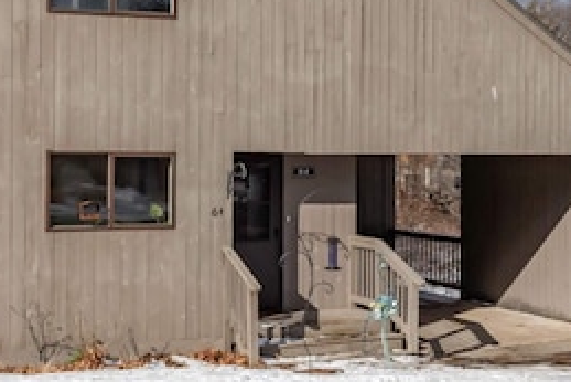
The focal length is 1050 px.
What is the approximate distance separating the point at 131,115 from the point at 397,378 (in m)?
4.13

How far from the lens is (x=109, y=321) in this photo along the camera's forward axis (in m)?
11.9

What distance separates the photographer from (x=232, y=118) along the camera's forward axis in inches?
490

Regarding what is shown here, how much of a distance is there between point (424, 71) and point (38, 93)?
4.97 m

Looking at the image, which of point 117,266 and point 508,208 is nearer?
point 117,266

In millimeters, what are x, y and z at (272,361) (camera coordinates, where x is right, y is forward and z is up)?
(-159, 12422, -1979)

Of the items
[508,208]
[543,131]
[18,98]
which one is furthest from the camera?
[508,208]

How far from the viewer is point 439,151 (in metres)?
13.5

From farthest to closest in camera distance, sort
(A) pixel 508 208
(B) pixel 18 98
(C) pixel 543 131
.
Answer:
(A) pixel 508 208 > (C) pixel 543 131 > (B) pixel 18 98

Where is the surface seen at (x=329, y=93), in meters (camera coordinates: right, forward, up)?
(0.54, 13.00, 1.20)

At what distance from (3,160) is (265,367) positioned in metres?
3.69

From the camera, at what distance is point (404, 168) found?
1739 inches

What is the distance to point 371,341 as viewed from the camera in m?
13.5

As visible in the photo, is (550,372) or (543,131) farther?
(543,131)

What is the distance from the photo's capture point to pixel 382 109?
13.3 m

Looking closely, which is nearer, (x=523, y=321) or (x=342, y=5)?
(x=342, y=5)

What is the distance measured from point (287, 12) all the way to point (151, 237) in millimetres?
3194

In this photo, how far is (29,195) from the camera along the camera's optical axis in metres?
11.5

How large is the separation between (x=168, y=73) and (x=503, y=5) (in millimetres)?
4719

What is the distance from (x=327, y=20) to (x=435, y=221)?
85.5 feet

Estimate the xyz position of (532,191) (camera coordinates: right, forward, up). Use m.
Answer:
(3.81, 16.42, 0.01)

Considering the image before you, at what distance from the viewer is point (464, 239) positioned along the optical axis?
18.5 meters

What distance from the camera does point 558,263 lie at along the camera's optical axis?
1588 centimetres
